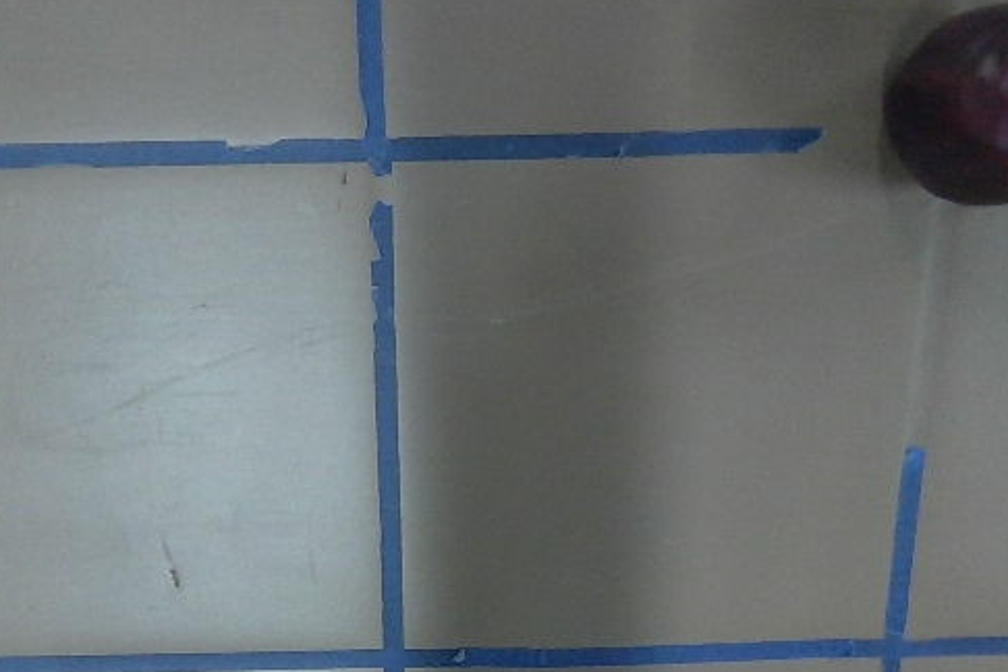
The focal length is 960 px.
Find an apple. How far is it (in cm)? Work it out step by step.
Pixel: (977, 96)
Edges: (975, 9), (975, 204)
Size in the image = 204 - 9 = 195 px
True size ≈ 7.2 cm
Distance = focal length · true size / size in the image = 960 · 7.2 / 195 = 35.4 cm
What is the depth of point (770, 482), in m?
0.443
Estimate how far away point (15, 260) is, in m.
0.417
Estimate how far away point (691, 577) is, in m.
0.456
